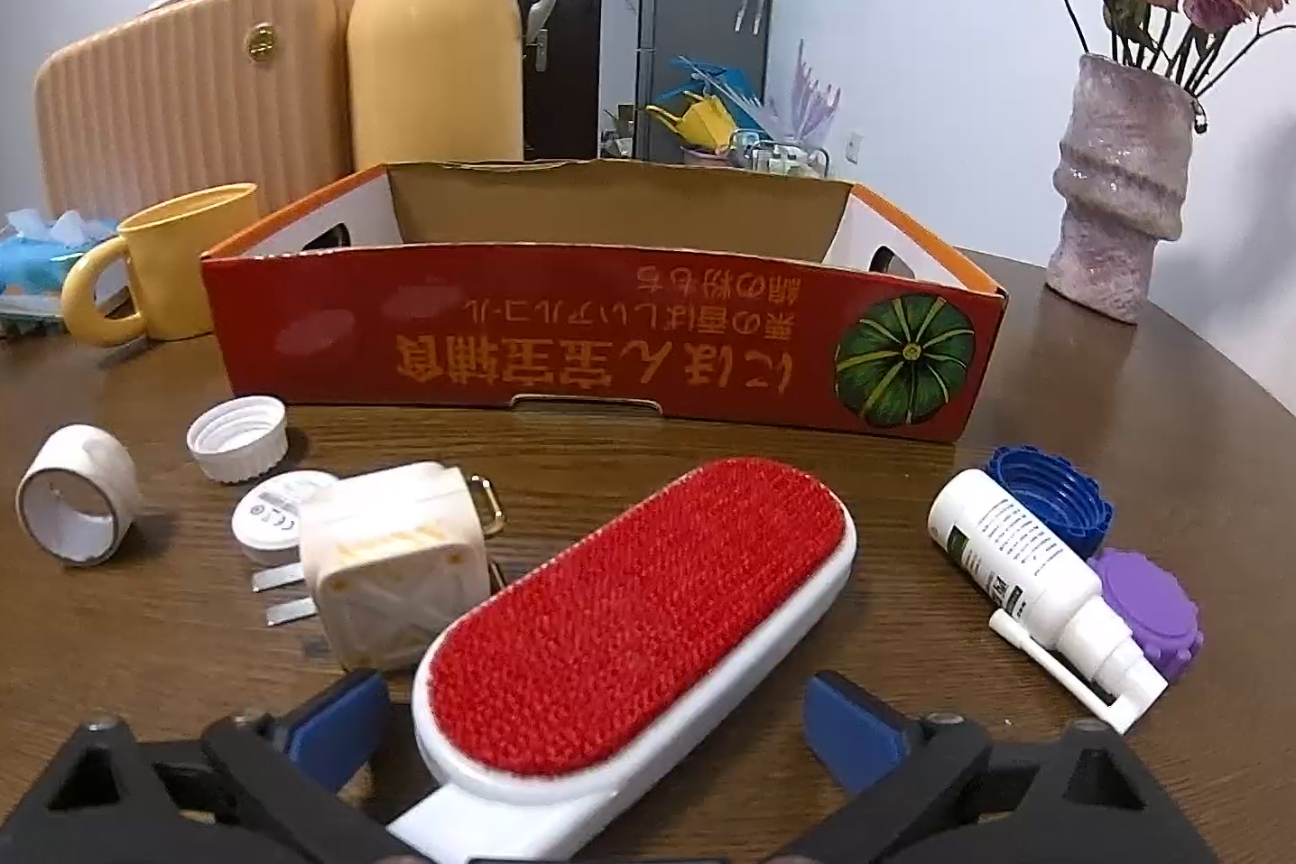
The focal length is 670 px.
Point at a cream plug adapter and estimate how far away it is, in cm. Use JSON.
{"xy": [387, 563], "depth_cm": 14.2}
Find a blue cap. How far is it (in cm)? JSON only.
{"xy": [1050, 496], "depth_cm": 21.3}
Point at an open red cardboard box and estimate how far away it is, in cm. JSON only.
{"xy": [599, 356], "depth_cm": 24.4}
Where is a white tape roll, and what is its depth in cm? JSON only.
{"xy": [80, 518], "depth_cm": 19.4}
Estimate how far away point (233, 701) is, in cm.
15.1
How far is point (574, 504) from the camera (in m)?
0.219
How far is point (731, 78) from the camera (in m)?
2.092
